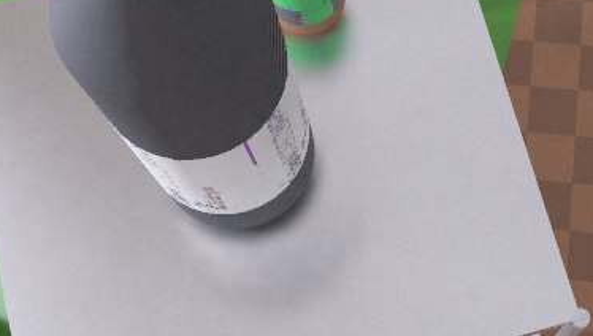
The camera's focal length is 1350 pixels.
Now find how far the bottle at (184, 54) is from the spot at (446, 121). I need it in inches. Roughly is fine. 11 in
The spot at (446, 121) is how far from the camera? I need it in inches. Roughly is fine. Looks like 30 in.
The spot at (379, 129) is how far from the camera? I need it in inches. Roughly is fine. Depth: 30 in.
